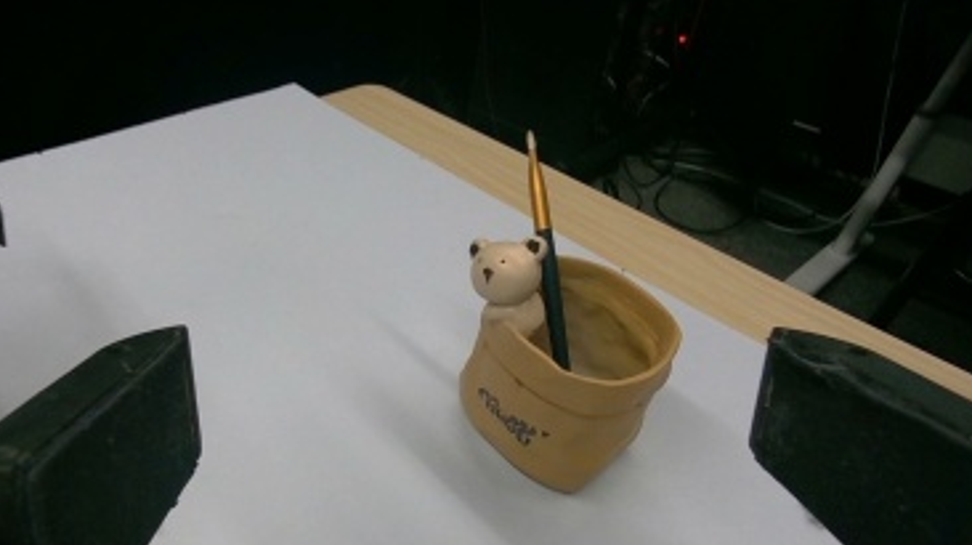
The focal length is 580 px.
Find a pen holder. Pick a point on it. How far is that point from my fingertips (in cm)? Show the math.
Where the fingertips would meet: at (469, 344), depth: about 11.2 cm
Pen holder: at (556, 416), depth: about 22.5 cm
Forward = object depth - fingertip depth = 22.5 - 11.2 = 11.3 cm
Right of the fingertips: about 4.3 cm
Down from the fingertips: about 3.5 cm
Total distance = sqrt(forward^2 + right^2 + down^2) = sqrt(11.3^2 + 4.3^2 + 3.5^2) = 12.6 cm
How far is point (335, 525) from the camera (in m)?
0.245
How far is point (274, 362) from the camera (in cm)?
31.2
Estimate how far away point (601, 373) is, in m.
0.276
